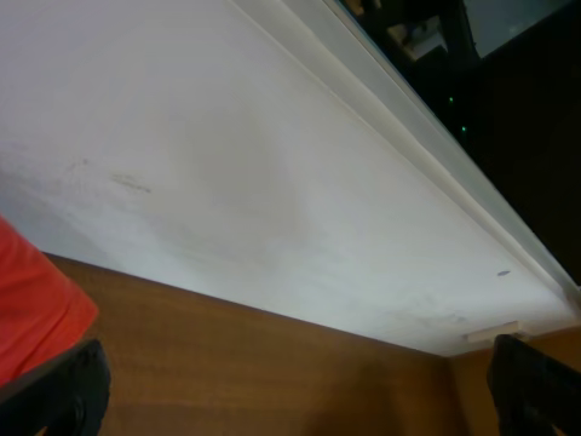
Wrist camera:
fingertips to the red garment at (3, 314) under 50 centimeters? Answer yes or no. yes
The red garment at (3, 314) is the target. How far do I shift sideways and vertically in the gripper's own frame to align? left by 20.0 centimeters and down by 10.1 centimeters
